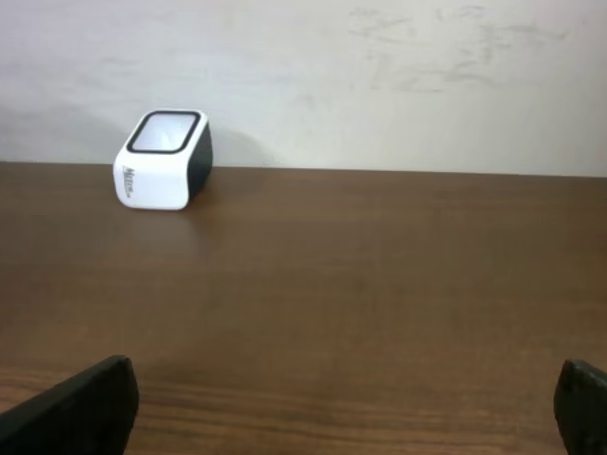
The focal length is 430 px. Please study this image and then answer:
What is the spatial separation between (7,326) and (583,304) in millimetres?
484

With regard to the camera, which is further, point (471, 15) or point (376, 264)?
point (471, 15)

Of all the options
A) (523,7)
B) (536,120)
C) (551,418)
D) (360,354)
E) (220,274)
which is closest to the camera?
(551,418)

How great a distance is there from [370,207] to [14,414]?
474 millimetres

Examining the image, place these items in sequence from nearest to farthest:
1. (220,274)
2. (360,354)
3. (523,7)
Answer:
(360,354) → (220,274) → (523,7)

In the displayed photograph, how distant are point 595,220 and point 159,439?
0.50 m

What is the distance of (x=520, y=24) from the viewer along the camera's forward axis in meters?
0.50

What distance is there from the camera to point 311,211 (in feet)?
1.72

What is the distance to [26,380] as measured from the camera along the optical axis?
32.2cm

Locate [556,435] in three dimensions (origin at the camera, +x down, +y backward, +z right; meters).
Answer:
(0.130, -0.255, 0.158)

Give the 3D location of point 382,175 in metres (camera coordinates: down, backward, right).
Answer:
(-0.074, -0.608, 0.113)

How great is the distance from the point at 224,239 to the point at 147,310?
0.12 metres

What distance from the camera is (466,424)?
0.875ft

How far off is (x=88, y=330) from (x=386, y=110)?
0.43m

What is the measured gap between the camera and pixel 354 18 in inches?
20.74

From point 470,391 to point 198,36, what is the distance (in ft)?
1.70

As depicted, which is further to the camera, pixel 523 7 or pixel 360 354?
pixel 523 7

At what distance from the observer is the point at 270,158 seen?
64.1 cm

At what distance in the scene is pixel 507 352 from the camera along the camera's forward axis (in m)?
0.32

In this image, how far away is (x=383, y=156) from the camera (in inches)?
24.15

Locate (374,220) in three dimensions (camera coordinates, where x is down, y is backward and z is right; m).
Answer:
(-0.008, -0.498, 0.083)

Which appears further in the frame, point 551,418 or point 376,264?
point 376,264

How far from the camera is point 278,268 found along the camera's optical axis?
0.42 meters
